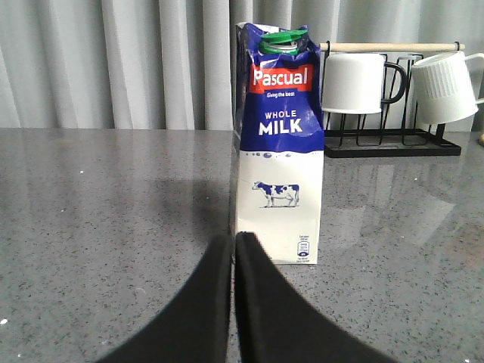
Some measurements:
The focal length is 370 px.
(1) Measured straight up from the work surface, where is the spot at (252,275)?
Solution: 137 mm
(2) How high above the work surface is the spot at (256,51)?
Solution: 177 mm
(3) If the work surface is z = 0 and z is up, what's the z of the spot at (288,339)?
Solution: 141 mm
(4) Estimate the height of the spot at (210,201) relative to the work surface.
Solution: 0 mm
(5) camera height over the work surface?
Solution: 191 mm
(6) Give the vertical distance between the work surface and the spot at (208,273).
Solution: 137 mm
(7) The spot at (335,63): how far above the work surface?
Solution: 147 mm
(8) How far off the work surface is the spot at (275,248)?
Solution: 20 mm
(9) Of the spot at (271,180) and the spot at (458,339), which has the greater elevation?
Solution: the spot at (271,180)
